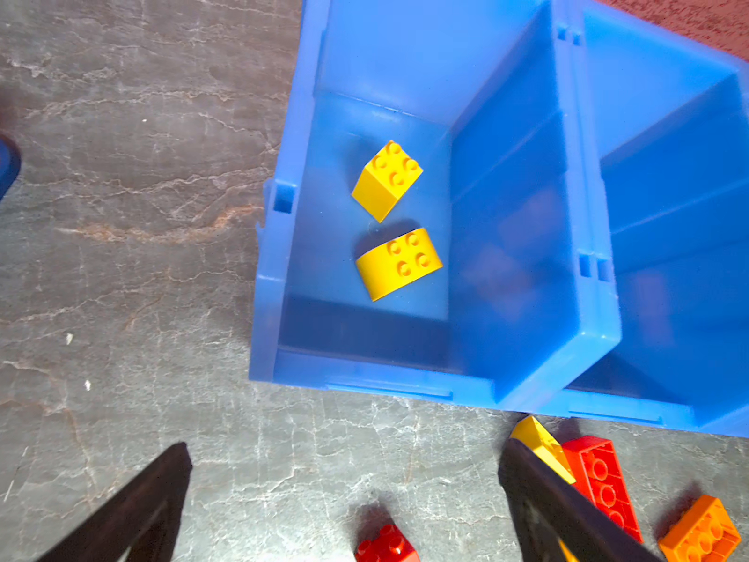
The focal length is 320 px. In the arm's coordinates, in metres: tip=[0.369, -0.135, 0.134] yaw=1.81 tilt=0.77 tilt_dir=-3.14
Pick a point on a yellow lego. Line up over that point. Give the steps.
Yellow lego: pixel (393, 170)
Spot straight below the gripper: (300, 415)
Error right in the image ~ 0.054 m
Error up in the image ~ 0.151 m
Image right, in the arm's axes = (cos(yaw), sin(yaw)) = (cos(1.81), sin(1.81)) = (-0.237, 0.972)
Image up, in the arm's axes = (-sin(yaw), cos(yaw)) = (-0.972, -0.237)
Move = error right * image right + error up * image up = 0.054 * (-0.237, 0.972) + 0.151 * (-0.972, -0.237) = (-0.160, 0.017) m
Goal = tip + move = (0.369, -0.135) + (-0.160, 0.017) = (0.209, -0.118) m
Length of the move = sqrt((-0.160)**2 + 0.017**2) = 0.161 m
Already lined up (within 0.02 m)? 0.161 >= 0.02, so no
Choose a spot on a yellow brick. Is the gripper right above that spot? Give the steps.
Yellow brick: pixel (531, 432)
Spot straight below the gripper: (300, 415)
Error right in the image ~ 0.164 m
Error up in the image ~ -0.014 m
Image right, in the arm's axes = (cos(yaw), sin(yaw)) = (cos(1.81), sin(1.81)) = (-0.237, 0.972)
Image up, in the arm's axes = (-sin(yaw), cos(yaw)) = (-0.972, -0.237)
Move = error right * image right + error up * image up = 0.164 * (-0.237, 0.972) + (-0.014) * (-0.972, -0.237) = (-0.025, 0.163) m
Goal = tip + move = (0.369, -0.135) + (-0.025, 0.163) = (0.344, 0.028) m
Length of the move = sqrt((-0.025)**2 + 0.163**2) = 0.165 m
Lined up (within 0.02 m)? 0.165 >= 0.02, so no
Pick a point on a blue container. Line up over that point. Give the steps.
Blue container: pixel (465, 85)
Spot straight below the gripper: (300, 415)
Error right in the image ~ 0.116 m
Error up in the image ~ 0.228 m
Image right, in the arm's axes = (cos(yaw), sin(yaw)) = (cos(1.81), sin(1.81)) = (-0.237, 0.972)
Image up, in the arm's axes = (-sin(yaw), cos(yaw)) = (-0.972, -0.237)
Move = error right * image right + error up * image up = 0.116 * (-0.237, 0.972) + 0.228 * (-0.972, -0.237) = (-0.249, 0.059) m
Goal = tip + move = (0.369, -0.135) + (-0.249, 0.059) = (0.120, -0.076) m
Length of the move = sqrt((-0.249)**2 + 0.059**2) = 0.256 m
Already lined up (within 0.02 m)? 0.256 >= 0.02, so no
